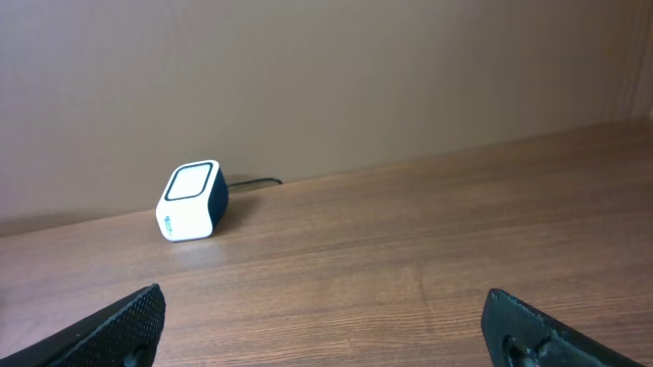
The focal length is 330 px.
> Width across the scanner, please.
0.110 meters
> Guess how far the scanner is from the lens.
0.512 meters
